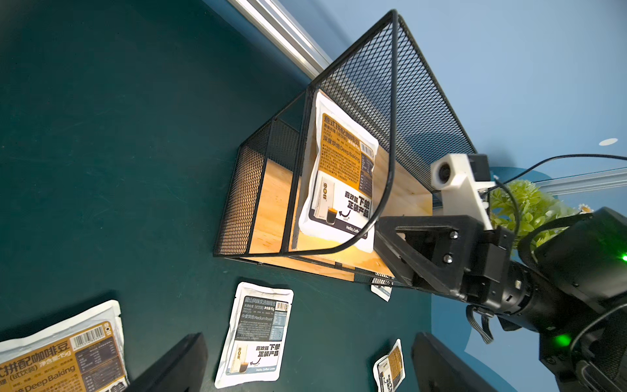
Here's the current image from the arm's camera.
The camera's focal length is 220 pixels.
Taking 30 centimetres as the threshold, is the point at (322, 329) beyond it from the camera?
Yes.

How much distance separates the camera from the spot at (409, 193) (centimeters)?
31.5 centimetres.

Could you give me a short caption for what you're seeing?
Robot arm beside a mesh rack and printed pouches

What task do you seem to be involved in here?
Pouches seem to be getting moved into or out of a black mesh rack.

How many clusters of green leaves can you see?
I can see one cluster of green leaves.

